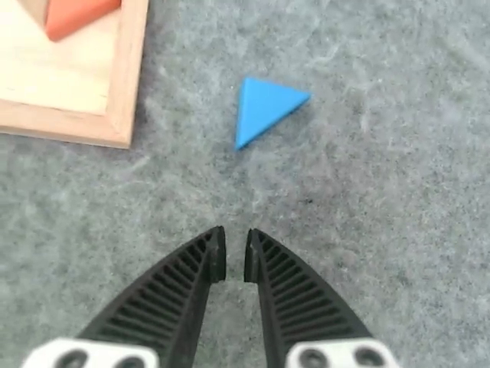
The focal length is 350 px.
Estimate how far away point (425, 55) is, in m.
0.21
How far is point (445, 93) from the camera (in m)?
0.21
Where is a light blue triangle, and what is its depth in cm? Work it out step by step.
Pixel: (264, 107)
Edge pixels: (243, 79), (275, 124)
Size in the image = sqrt((275 - 243)^2 + (124 - 79)^2) = 55 px
Physical size: about 2.6 cm
Distance from the camera = focal length * physical size / size in the image = 350 * 2.6 / 55 = 16.5 cm
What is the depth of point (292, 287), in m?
0.10
